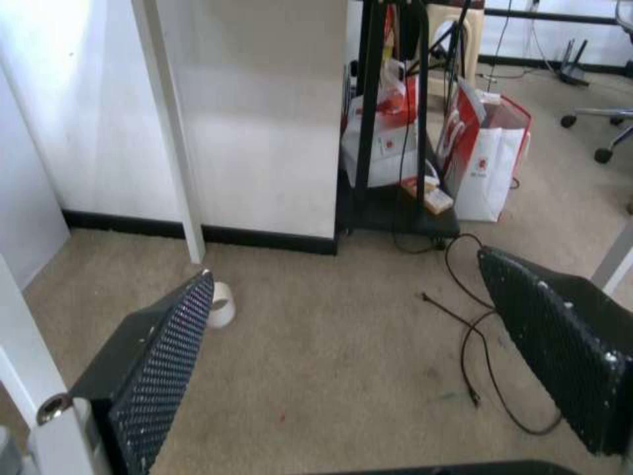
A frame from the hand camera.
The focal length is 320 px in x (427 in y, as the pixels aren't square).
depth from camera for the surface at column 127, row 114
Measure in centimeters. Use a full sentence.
The surface at column 127, row 114 has a depth from the camera of 86.2 cm.
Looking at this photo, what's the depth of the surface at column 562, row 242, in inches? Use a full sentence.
Looking through the camera, the surface at column 562, row 242 is about 45.8 in away.
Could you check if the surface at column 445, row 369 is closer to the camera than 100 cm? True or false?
true
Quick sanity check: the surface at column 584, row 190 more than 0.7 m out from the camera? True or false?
true
